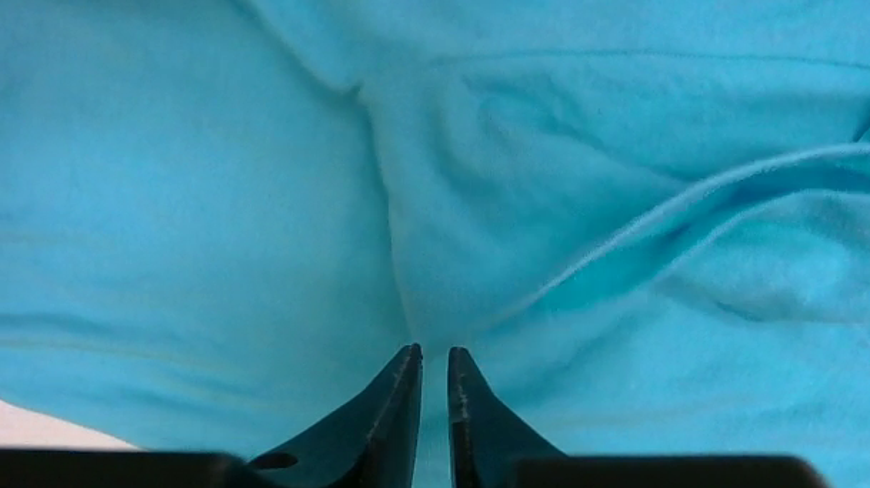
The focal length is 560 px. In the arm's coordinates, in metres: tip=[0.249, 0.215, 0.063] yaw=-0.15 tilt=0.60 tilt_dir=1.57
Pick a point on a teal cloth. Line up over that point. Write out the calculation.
Teal cloth: at (617, 173)
Where the gripper would land: (450, 316)
Gap right in the image ≈ 0.051 m
Gap up in the image ≈ 0.047 m
Image right, in the arm's axes = (cos(yaw), sin(yaw)) = (cos(-0.15), sin(-0.15)) = (0.989, -0.149)
Image up, in the arm's axes = (-sin(yaw), cos(yaw)) = (0.149, 0.989)
Move = gap right · image right + gap up · image up = 0.051 · (0.989, -0.149) + 0.047 · (0.149, 0.989) = (0.057, 0.039) m
Goal = tip + move = (0.249, 0.215) + (0.057, 0.039) = (0.306, 0.254) m
Length of the move = √(0.057² + 0.039²) = 0.069 m
Already lined up (within 0.02 m)? 0.069 ≥ 0.02, so no
